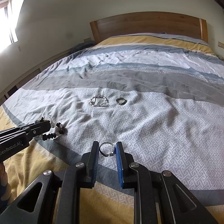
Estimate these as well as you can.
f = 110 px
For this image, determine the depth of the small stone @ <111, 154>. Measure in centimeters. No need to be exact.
13 centimeters.
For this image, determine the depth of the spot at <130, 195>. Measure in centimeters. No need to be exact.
10 centimeters.
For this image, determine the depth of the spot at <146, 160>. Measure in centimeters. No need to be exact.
13 centimeters.
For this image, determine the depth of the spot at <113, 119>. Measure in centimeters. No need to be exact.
19 centimeters.
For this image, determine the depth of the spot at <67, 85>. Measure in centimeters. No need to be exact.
37 centimeters.
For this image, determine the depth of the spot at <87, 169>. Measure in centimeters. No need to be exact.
7 centimeters.
